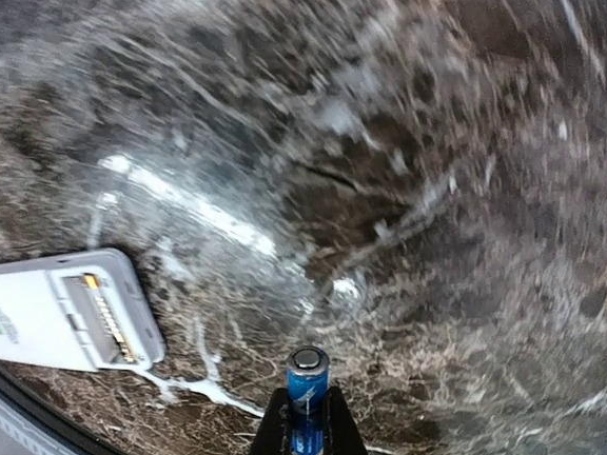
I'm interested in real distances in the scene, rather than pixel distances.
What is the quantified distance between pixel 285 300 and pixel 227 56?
0.284 ft

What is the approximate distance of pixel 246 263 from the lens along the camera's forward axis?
127 millimetres

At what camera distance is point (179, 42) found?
3.94 inches

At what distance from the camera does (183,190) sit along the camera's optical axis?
0.119m

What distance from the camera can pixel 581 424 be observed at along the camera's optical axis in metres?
0.150

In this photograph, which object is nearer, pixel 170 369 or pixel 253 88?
pixel 253 88

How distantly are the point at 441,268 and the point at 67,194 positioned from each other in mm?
146

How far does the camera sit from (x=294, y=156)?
11.1cm

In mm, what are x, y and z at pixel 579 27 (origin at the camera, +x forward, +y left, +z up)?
(83, -92, 66)

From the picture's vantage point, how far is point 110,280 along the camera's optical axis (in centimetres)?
12.0

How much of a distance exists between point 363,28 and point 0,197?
172 mm

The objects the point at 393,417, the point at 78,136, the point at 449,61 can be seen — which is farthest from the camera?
the point at 393,417

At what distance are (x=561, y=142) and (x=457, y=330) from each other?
3.15 inches

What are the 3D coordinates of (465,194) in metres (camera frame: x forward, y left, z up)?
(0.109, -0.053, 0.011)

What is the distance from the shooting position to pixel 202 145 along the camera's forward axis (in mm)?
112

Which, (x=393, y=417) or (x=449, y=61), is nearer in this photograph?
(x=449, y=61)

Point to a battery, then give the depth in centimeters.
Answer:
[307,392], 8.2 centimeters

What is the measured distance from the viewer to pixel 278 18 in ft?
0.312
